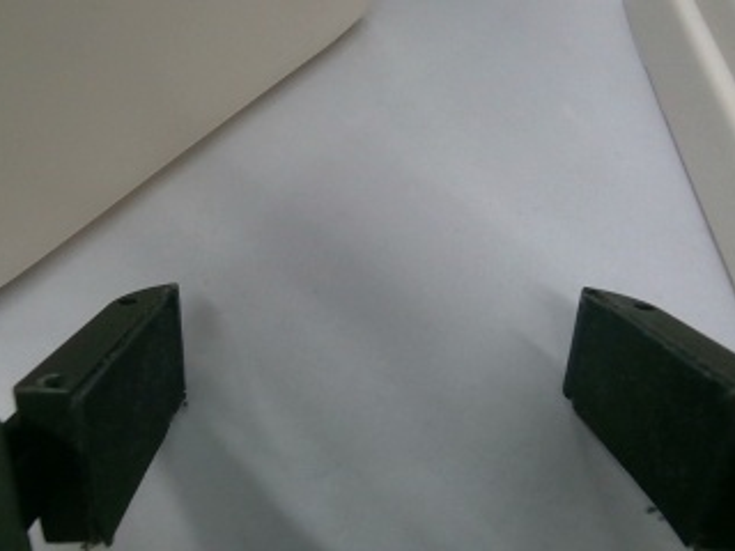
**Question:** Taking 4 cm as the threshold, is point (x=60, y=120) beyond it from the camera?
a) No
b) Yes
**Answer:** b

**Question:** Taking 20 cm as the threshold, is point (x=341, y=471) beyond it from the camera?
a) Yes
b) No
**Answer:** b

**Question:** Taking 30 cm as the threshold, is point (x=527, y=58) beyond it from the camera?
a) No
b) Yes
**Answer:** a

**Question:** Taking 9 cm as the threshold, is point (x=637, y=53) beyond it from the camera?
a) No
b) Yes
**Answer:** b

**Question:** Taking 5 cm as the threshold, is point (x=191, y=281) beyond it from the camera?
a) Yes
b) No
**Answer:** a

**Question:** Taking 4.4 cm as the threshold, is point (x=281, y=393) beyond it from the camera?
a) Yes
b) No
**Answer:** a

